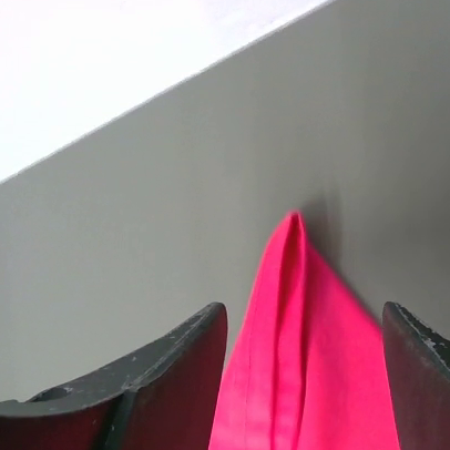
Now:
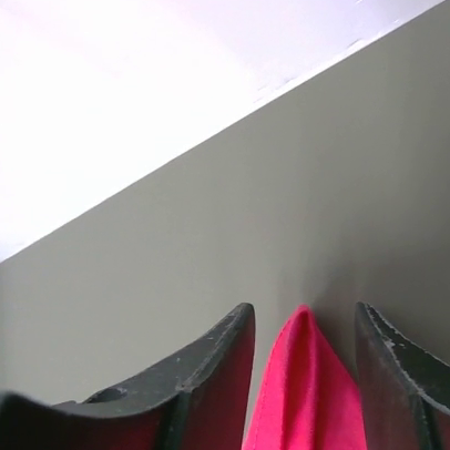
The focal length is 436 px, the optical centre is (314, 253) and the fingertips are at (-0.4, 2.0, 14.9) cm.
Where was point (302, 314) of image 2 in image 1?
[293, 218]
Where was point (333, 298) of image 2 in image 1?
[320, 206]
